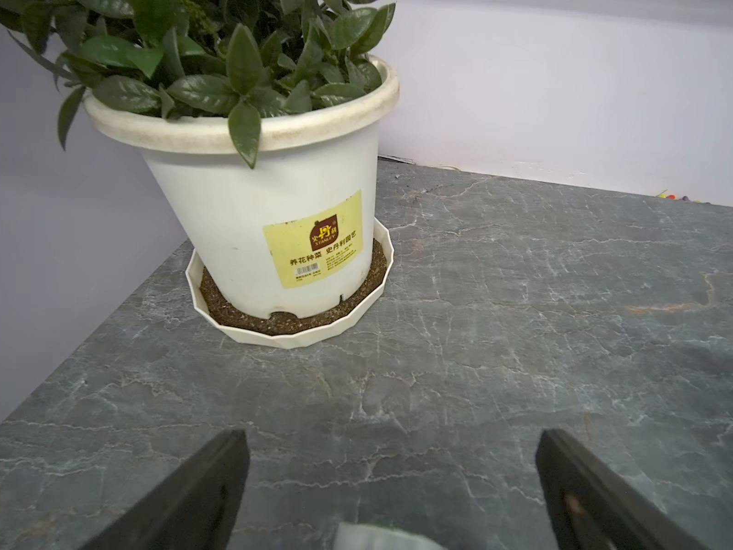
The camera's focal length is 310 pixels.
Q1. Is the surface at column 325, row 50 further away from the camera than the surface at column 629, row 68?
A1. no

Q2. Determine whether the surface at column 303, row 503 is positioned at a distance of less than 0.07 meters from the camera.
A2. no

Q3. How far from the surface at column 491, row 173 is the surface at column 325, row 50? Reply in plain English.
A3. Around 0.326 meters.

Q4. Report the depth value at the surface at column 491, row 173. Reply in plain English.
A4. 0.415 meters from the camera.

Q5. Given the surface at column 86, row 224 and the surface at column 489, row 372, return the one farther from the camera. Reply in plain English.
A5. The surface at column 86, row 224 is farther.

